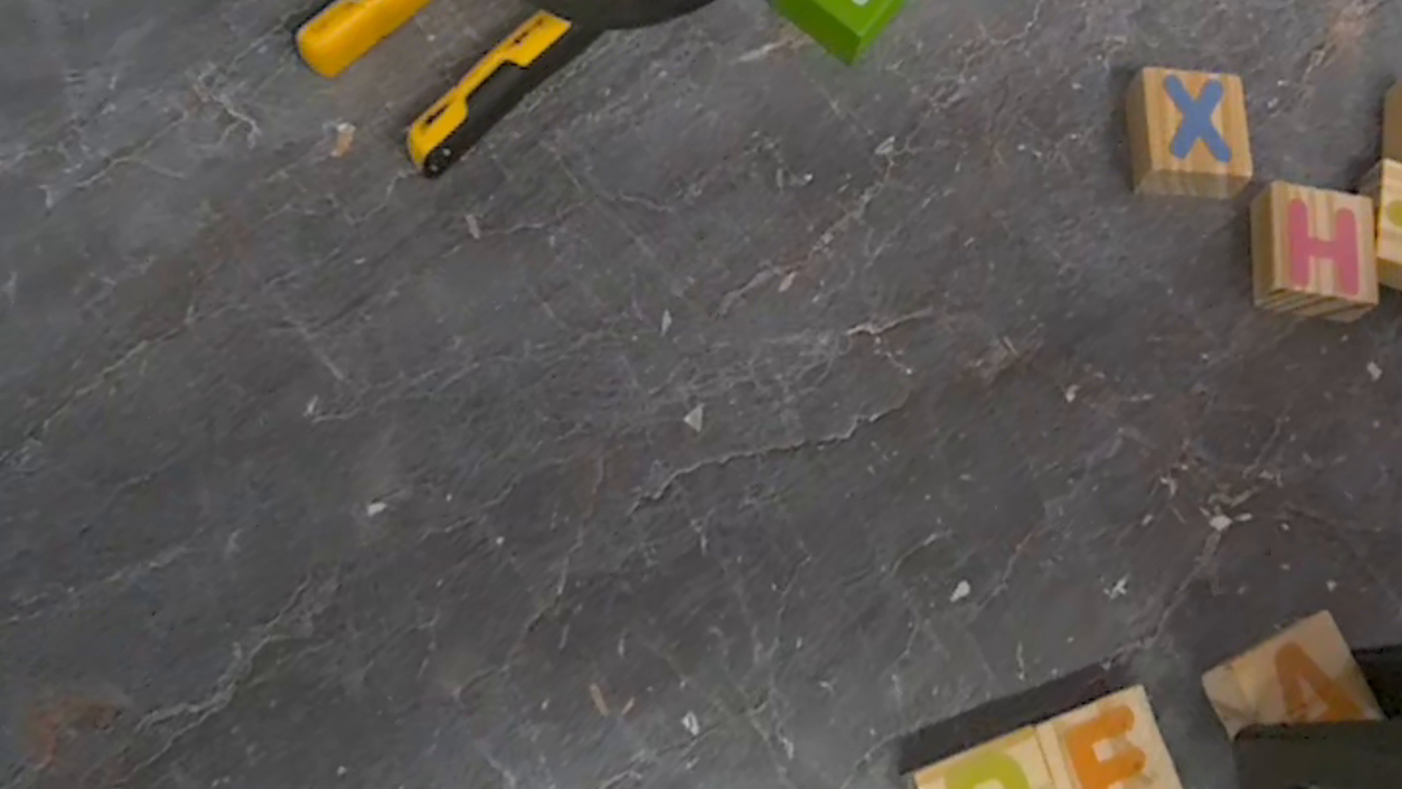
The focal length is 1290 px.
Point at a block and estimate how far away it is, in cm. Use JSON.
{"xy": [1300, 685], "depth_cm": 31.5}
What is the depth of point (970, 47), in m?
0.366
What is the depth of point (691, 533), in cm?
30.6
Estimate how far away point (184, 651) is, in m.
0.280
